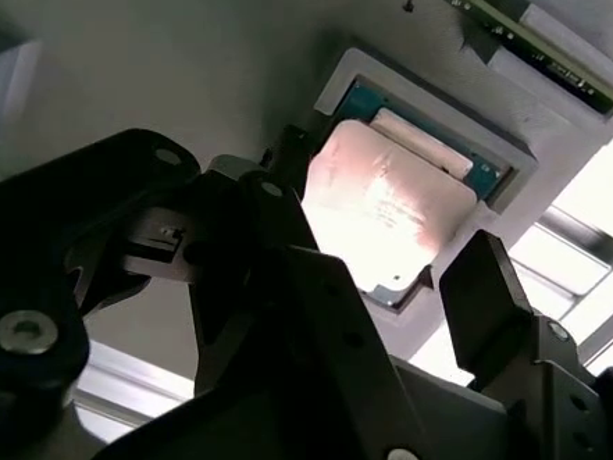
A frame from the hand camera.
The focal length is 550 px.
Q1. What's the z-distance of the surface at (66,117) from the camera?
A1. 15.6 centimetres

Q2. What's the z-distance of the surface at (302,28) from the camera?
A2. 13.8 centimetres

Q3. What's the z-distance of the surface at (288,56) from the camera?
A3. 14.2 centimetres

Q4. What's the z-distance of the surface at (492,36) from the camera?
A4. 12.3 centimetres

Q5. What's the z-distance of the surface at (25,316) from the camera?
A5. 6.9 centimetres

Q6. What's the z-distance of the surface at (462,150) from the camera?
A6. 13.8 centimetres

